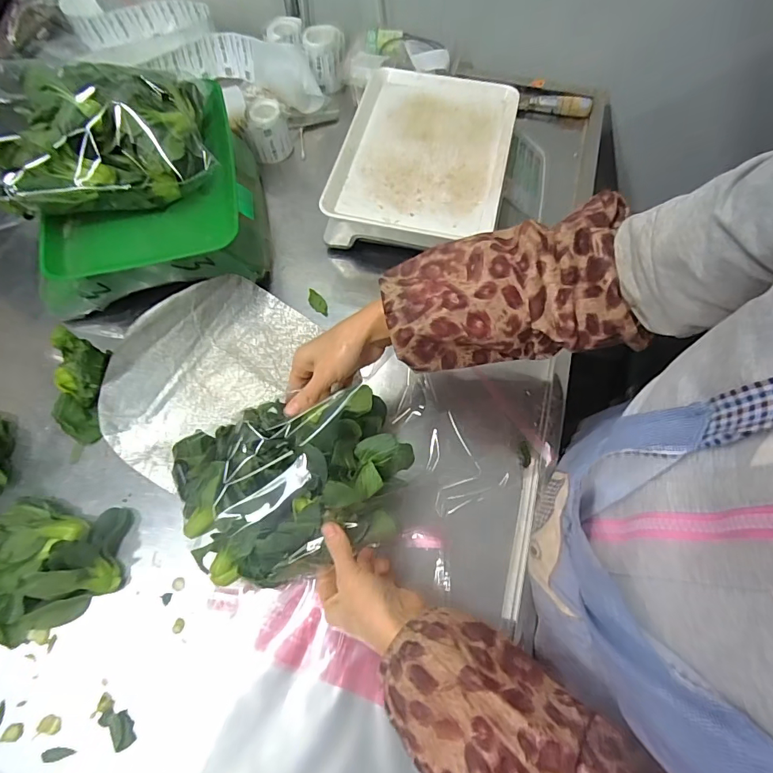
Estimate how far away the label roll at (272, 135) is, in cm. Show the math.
Opposite edges: (258, 97), (277, 163)
Physical size ~ 10.6 cm
Size in the image = sqrt((277 - 258)**2 + (163 - 97)**2) = 69 px
Focal length ~ 430 px
Depth = focal length * physical size / size in the image = 430 * 10.6 / 69 = 66.1 cm
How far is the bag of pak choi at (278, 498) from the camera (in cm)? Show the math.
Opposite edges: (188, 539), (409, 443)
Physical size ~ 22.5 cm
Size in the image = sqrt((409 - 188)**2 + (539 - 443)**2) = 241 px
Depth = focal length * physical size / size in the image = 430 * 22.5 / 241 = 40.1 cm
